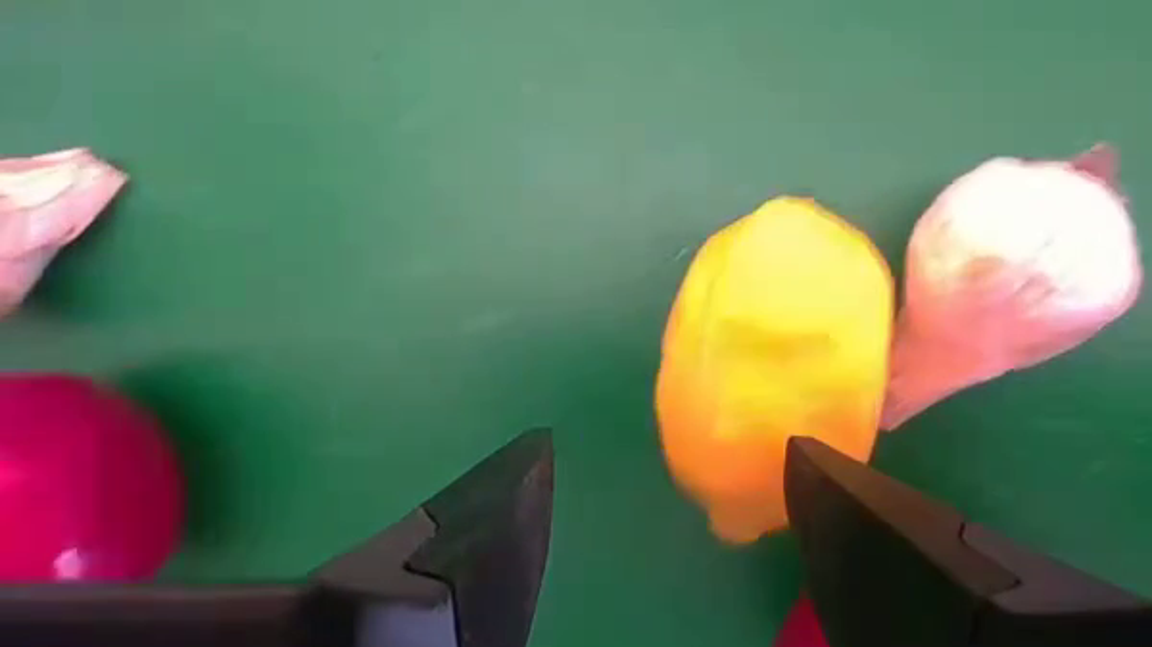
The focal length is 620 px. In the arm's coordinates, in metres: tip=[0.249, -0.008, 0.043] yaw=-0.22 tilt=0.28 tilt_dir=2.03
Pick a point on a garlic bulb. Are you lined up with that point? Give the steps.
Garlic bulb: at (1022, 260)
Spot straight below the gripper: (680, 441)
Gap right in the image ≈ 0.061 m
Gap up in the image ≈ 0.033 m
Image right, in the arm's axes = (cos(yaw), sin(yaw)) = (cos(-0.22), sin(-0.22)) = (0.976, -0.218)
Image up, in the arm's axes = (-sin(yaw), cos(yaw)) = (0.218, 0.976)
Move = gap right × image right + gap up × image up = 0.061 × (0.976, -0.218) + 0.033 × (0.218, 0.976) = (0.067, 0.019) m
Target = tip + move = (0.249, -0.008) + (0.067, 0.019) = (0.316, 0.011) m
Distance to move = √(0.067² + 0.019²) = 0.070 m
Lined up (within 0.02 m)? 0.070 ≥ 0.02, so no
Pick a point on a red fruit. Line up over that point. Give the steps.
Red fruit: at (91, 500)
Spot straight below the gripper: (680, 441)
Gap right in the image ≈ -0.133 m
Gap up in the image ≈ -0.020 m
Image right, in the arm's axes = (cos(yaw), sin(yaw)) = (cos(-0.22), sin(-0.22)) = (0.976, -0.218)
Image up, in the arm's axes = (-sin(yaw), cos(yaw)) = (0.218, 0.976)
Move = gap right × image right + gap up × image up = -0.133 × (0.976, -0.218) + (-0.020) × (0.218, 0.976) = (-0.134, 0.009) m
Target = tip + move = (0.249, -0.008) + (-0.134, 0.009) = (0.115, 0.001) m
Distance to move = √((-0.134)² + 0.009²) = 0.134 m
Already lined up (within 0.02 m)? 0.134 ≥ 0.02, so no
